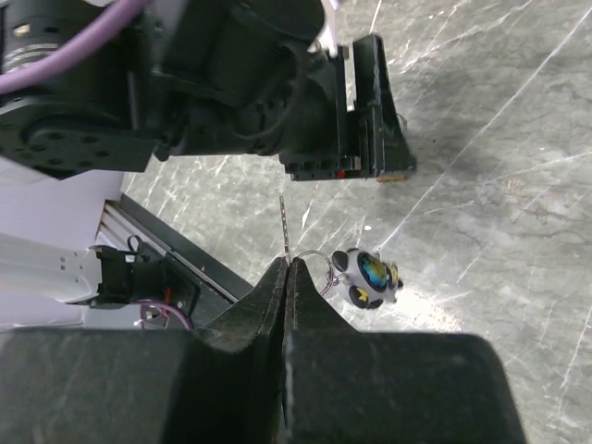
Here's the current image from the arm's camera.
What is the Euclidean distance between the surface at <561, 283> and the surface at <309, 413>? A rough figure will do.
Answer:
About 32 cm.
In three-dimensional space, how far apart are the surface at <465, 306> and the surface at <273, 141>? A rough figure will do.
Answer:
About 22 cm.
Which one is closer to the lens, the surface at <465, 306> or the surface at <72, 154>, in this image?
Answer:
The surface at <72, 154>.
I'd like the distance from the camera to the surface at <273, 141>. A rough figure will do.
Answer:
About 24 cm.
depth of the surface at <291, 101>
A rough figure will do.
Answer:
About 22 cm.
